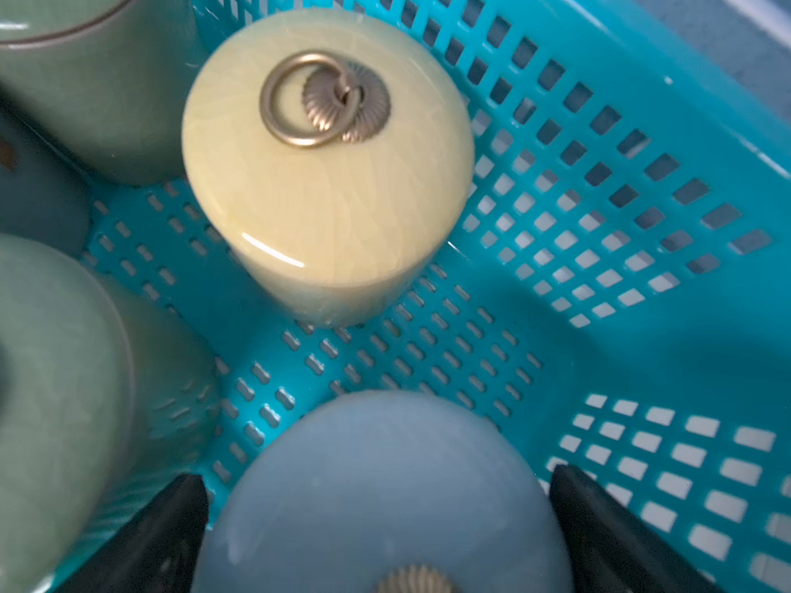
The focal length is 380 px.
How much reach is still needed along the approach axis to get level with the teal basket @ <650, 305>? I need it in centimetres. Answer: Approx. 6.2 centimetres.
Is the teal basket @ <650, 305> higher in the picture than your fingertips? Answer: Yes.
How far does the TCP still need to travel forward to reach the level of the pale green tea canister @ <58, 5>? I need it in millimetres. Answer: 63 millimetres in the pointing direction.
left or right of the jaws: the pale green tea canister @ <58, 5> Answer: My answer: left.
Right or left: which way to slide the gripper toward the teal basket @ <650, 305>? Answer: Pretty sure it's right.
